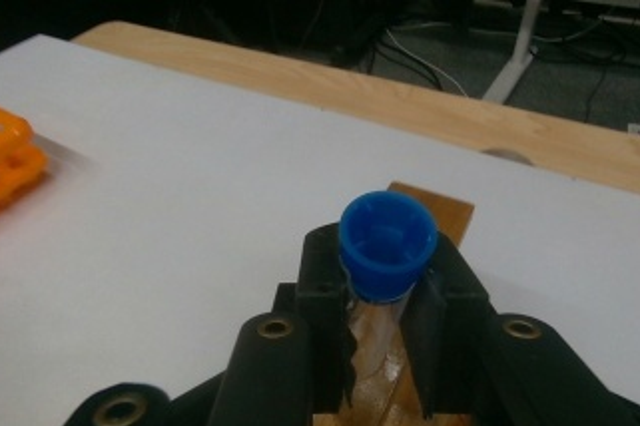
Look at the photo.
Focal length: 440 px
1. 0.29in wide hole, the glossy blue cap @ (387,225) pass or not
no
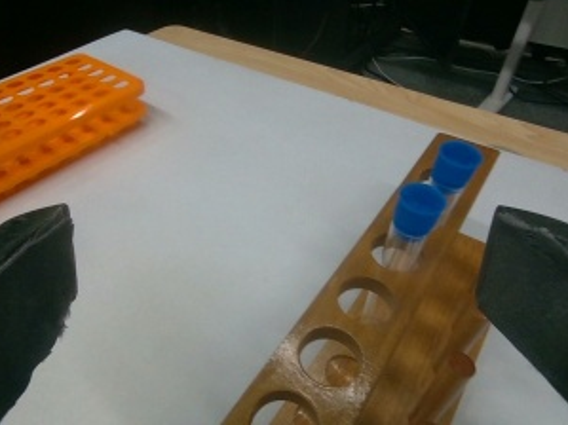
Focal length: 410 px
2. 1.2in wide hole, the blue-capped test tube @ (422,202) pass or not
yes
